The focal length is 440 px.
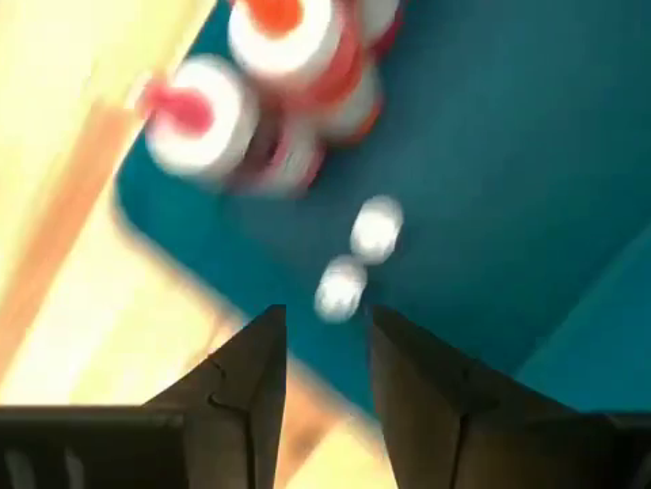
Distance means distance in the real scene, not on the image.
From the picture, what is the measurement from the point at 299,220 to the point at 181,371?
0.344 feet

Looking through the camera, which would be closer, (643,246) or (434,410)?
(434,410)

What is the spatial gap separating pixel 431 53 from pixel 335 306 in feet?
0.384

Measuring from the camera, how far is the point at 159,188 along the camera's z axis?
17.7 centimetres

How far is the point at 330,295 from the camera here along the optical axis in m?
0.162

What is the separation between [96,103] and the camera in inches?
8.92

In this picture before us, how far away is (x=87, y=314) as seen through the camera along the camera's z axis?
239 mm

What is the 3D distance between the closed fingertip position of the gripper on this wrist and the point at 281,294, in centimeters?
9.0

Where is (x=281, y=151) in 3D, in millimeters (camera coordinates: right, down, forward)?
(-15, -31, 149)

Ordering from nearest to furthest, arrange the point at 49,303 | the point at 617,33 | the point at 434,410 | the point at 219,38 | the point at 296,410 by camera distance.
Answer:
the point at 434,410
the point at 219,38
the point at 617,33
the point at 296,410
the point at 49,303

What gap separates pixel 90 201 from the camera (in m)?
0.232

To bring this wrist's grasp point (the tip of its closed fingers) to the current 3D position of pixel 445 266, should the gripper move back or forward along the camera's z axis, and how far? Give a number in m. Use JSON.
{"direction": "forward", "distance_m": 0.090}

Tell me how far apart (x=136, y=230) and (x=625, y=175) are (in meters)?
0.195

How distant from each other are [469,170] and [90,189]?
0.639 feet

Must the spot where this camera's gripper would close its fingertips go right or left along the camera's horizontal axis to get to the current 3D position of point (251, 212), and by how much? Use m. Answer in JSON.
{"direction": "left", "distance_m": 0.037}

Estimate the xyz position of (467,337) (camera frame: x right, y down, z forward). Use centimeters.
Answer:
(6.2, 4.1, 20.0)

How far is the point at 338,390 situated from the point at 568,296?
10.7 cm

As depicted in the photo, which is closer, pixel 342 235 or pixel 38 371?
pixel 342 235

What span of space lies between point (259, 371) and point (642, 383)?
126mm

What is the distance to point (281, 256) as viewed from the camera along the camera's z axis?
0.213 metres

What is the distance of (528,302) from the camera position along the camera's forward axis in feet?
0.638

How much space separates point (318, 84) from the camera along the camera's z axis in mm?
125

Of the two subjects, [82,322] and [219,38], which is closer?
[219,38]

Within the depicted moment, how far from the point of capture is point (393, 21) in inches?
7.40

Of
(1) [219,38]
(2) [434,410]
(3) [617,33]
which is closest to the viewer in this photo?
(2) [434,410]

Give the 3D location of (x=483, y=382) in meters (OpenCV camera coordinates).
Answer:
(0.023, 0.021, 0.068)

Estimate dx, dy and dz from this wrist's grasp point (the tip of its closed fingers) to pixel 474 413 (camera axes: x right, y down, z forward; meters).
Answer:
(0.018, 0.002, -0.051)
